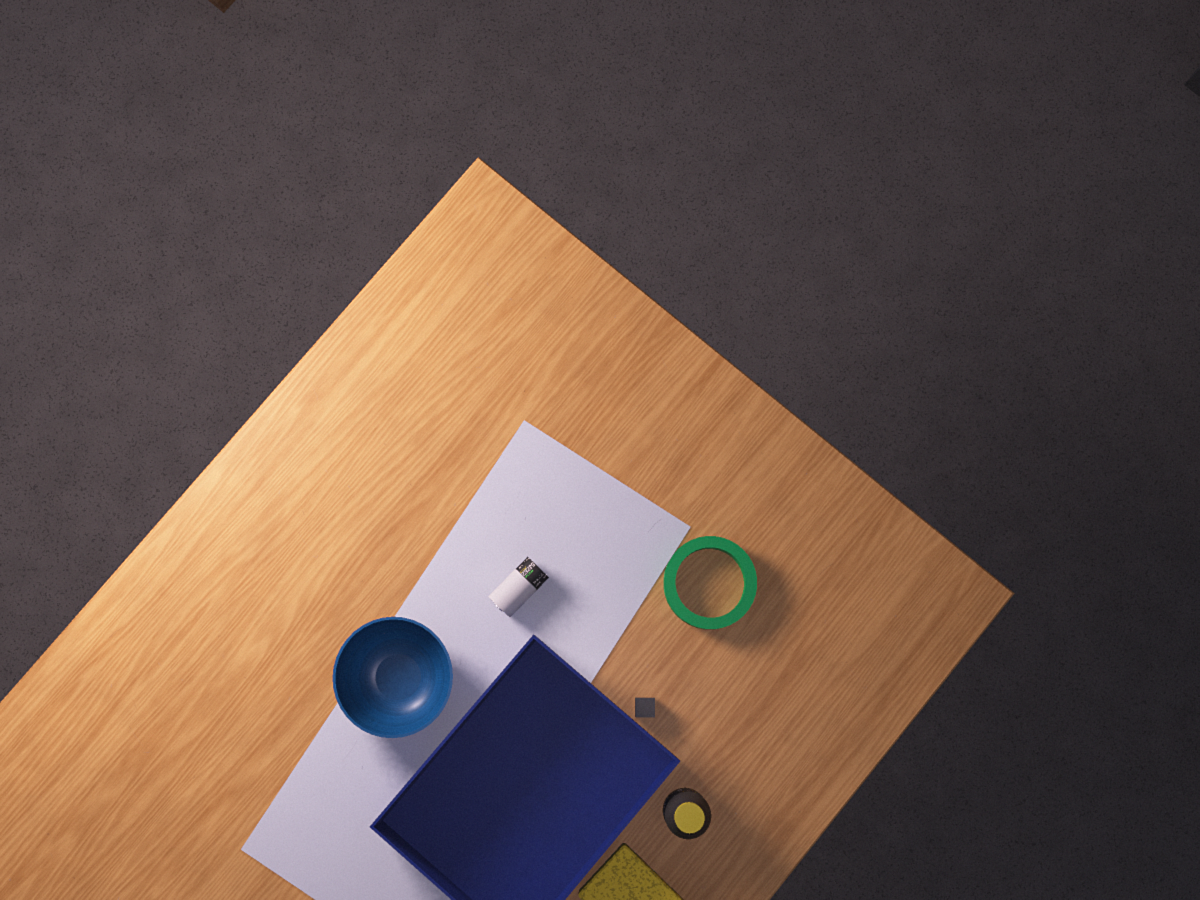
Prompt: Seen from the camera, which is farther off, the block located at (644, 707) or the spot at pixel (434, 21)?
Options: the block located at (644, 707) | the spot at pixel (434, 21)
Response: the spot at pixel (434, 21)

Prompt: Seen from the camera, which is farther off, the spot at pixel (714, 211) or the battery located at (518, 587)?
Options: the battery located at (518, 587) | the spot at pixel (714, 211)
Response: the spot at pixel (714, 211)

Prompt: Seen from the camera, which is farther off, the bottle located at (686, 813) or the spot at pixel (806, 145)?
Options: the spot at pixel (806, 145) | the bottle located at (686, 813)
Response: the spot at pixel (806, 145)

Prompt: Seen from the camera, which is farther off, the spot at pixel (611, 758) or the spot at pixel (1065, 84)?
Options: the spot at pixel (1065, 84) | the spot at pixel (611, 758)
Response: the spot at pixel (1065, 84)

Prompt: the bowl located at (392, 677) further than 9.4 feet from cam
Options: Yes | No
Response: No

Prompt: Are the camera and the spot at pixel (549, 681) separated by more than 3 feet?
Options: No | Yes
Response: Yes

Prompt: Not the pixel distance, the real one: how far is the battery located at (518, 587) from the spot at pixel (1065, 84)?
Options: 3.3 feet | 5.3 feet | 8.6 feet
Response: 5.3 feet

